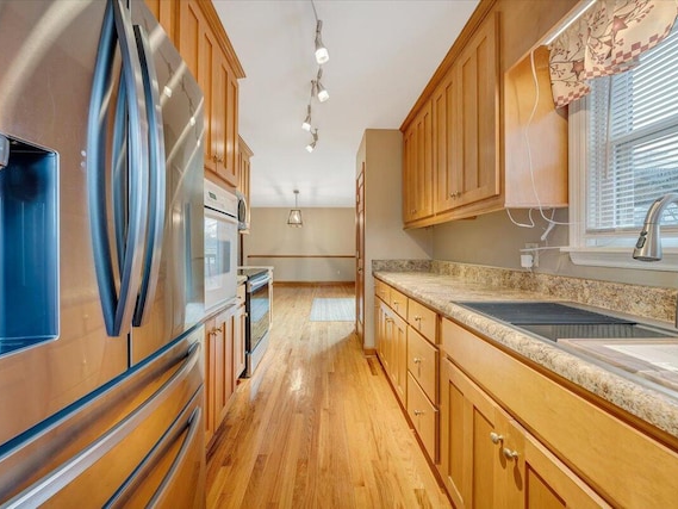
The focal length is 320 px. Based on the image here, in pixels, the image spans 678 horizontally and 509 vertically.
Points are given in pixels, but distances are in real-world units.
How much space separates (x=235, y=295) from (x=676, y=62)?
230cm

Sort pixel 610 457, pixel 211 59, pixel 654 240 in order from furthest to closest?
1. pixel 211 59
2. pixel 654 240
3. pixel 610 457

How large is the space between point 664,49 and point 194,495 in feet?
7.25

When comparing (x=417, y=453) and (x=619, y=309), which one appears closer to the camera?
(x=619, y=309)

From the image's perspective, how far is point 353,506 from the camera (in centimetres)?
142

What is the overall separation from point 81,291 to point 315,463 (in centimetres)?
159

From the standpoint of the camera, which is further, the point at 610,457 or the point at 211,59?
the point at 211,59

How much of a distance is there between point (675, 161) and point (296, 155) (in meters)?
3.82

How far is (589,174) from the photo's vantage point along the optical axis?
4.65 feet

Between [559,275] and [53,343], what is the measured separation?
6.15 feet

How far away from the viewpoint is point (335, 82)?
240cm

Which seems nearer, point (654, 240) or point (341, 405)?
point (654, 240)

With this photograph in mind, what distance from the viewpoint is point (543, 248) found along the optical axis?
1.64 metres

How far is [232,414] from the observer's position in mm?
2167

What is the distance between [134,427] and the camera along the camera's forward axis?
640mm

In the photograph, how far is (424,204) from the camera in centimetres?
267

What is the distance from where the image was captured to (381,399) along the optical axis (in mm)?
2394

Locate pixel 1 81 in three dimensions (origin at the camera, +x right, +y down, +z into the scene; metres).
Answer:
(-0.45, -0.23, 0.41)

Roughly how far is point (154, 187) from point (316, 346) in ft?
10.6

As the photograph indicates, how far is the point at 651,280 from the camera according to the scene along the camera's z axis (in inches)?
45.3

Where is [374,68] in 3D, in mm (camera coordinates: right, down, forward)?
(246, -1303, 2229)

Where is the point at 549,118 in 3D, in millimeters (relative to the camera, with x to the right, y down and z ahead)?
(971, -628, 1495)

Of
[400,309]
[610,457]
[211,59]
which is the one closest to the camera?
[610,457]
